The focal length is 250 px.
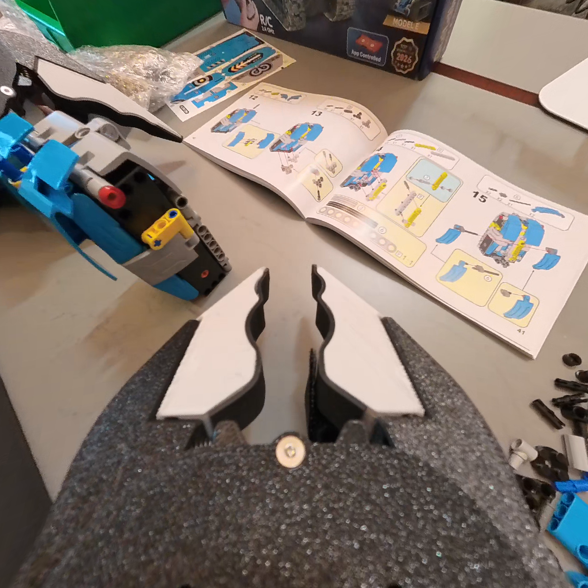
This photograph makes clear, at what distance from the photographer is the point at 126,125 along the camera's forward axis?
0.23 m

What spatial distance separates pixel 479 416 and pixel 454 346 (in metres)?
0.12

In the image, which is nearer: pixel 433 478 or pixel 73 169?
pixel 433 478

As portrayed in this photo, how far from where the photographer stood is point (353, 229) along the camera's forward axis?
0.629 ft

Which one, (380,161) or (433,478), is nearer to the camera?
(433,478)

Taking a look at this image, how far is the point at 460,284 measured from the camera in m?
0.18

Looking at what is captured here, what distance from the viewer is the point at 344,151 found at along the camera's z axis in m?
0.23

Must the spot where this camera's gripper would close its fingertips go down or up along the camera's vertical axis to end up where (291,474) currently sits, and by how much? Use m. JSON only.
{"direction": "down", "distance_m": 0.052}

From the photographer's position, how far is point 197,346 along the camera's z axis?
0.08 meters

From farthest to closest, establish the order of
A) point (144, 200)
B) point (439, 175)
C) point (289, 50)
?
1. point (289, 50)
2. point (439, 175)
3. point (144, 200)

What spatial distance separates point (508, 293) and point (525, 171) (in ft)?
0.41

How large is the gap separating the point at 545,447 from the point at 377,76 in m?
0.37

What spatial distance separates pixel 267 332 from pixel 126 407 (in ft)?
0.39

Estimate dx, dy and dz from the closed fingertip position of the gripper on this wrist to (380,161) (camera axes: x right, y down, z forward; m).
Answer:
(0.077, -0.102, 0.065)

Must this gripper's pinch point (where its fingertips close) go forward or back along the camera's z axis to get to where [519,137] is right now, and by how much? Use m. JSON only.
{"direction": "forward", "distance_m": 0.078}

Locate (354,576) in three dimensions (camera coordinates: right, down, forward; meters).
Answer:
(0.009, 0.042, 0.037)

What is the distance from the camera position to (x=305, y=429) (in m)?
0.15

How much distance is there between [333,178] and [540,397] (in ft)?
0.70

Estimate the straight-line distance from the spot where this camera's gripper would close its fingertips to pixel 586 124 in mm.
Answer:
307

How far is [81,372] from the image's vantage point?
0.18 m

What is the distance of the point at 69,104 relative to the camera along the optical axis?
0.20 metres

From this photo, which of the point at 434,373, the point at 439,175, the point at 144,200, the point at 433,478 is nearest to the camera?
the point at 433,478

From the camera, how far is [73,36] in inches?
11.78

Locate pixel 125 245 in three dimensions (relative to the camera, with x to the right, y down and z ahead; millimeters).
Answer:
(-83, -24, 122)

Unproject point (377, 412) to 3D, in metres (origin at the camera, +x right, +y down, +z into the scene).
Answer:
(0.021, 0.030, 0.063)

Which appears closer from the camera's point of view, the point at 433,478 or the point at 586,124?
the point at 433,478

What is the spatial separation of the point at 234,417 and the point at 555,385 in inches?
7.60
